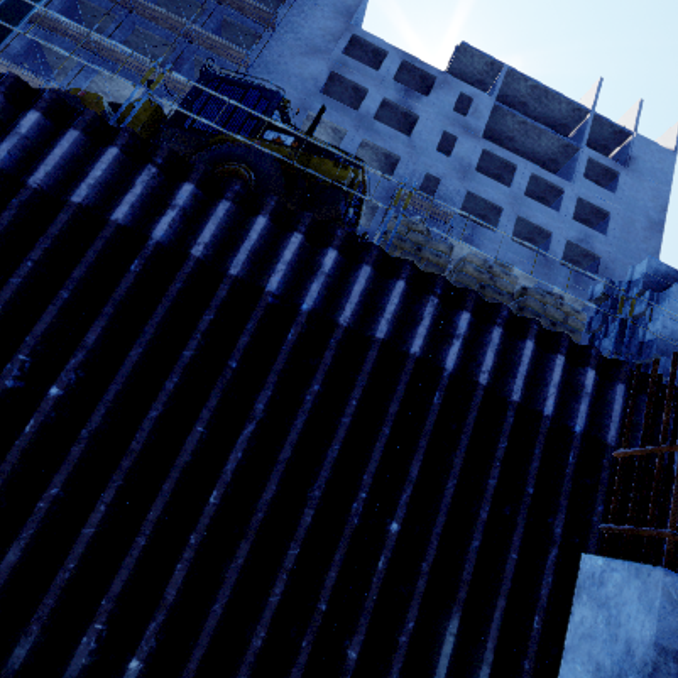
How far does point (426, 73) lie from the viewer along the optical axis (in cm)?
3837

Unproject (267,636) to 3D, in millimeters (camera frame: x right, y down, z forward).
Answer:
(-676, 3042, 5996)

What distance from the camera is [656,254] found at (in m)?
37.5

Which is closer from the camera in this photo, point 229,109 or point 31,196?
point 31,196

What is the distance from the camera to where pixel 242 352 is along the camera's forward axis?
6.66 metres

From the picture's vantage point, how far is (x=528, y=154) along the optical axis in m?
42.0

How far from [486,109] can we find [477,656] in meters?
39.4

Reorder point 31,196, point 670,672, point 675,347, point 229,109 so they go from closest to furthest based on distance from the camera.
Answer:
point 670,672, point 31,196, point 675,347, point 229,109

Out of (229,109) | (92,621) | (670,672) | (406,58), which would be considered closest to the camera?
(670,672)

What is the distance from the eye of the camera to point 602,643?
240 cm

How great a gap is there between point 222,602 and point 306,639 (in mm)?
964

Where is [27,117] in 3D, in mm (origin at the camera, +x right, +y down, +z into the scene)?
(-3750, -2752, 6972)

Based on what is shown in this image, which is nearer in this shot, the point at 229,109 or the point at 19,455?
the point at 19,455

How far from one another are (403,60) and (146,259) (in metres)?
37.8

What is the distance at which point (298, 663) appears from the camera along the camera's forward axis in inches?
234

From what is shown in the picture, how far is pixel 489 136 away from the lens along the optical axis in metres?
42.0

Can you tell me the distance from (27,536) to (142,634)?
1.48 metres

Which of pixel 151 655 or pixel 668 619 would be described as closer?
pixel 668 619

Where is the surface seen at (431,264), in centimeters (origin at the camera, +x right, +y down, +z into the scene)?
(155, -124, 861)

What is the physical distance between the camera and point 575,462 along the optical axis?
6970mm

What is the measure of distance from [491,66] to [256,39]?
1815 centimetres

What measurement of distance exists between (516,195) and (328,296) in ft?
111

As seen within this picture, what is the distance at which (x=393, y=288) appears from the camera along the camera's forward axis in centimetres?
720
